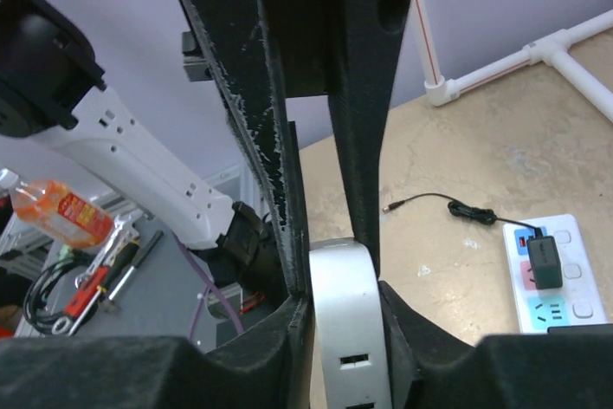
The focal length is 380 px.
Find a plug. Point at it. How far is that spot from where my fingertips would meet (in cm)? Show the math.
Where the fingertips would meet: pixel (345, 280), depth ≈ 14.8 cm
Plug: pixel (540, 244), depth ≈ 36.6 cm
Forward = object depth − fingertip depth = 36.6 − 14.8 = 21.8 cm
Right of the fingertips ≈ 18.9 cm
Down from the fingertips ≈ 0.5 cm
Straight-line distance = √(forward² + right² + down²) = √(21.8² + 18.9² + 0.5²) = 28.9 cm
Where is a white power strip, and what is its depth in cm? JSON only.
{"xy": [565, 307], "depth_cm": 37.1}
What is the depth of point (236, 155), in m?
0.757
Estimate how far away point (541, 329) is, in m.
0.369
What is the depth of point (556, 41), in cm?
59.4
